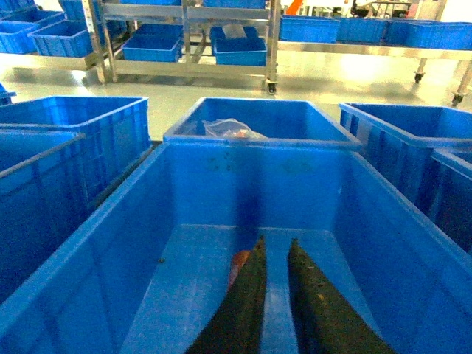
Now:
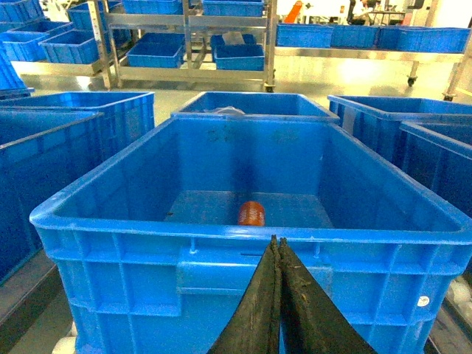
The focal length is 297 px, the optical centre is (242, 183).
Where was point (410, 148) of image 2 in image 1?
[444, 183]
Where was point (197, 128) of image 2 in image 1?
[194, 155]
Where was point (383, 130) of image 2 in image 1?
[410, 157]
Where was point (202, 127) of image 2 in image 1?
[200, 154]
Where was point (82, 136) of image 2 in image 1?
[56, 168]
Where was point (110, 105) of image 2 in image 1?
[94, 120]
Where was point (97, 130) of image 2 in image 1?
[76, 156]
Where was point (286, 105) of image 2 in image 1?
[293, 114]
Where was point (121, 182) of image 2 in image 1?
[90, 265]
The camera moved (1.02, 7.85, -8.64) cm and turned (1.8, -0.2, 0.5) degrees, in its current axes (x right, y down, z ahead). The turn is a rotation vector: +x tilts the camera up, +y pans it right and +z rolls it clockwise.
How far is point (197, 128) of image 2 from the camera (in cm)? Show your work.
Match in image 1: (194, 155)
Lens distortion: small
Without the rotation = (194, 155) rotated by (-1.8, 0.2, -0.5) degrees = (195, 165)
Parallax in y = 165 - 128 = 37 px
Pixels from centre = 165 - 183 = -18 px
Depth = (focal length · move down - pixels from centre · move ahead) / parallax = (297 · 7.85 - (-18) · (-8.64)) / 37 = (2331.45 - 155.52) / 37 = 2175.93 / 37 = 58.8 cm
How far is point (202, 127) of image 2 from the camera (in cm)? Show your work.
Match in image 1: (200, 154)
Lens distortion: small
Without the rotation = (200, 154) rotated by (-1.8, 0.2, -0.5) degrees = (201, 164)
Parallax in y = 164 - 127 = 37 px
Pixels from centre = 164 - 183 = -19 px
Depth = (focal length · move down - pixels from centre · move ahead) / parallax = (297 · 7.85 - (-19) · (-8.64)) / 37 = (2331.45 - 164.16) / 37 = 2167.29 / 37 = 58.6 cm
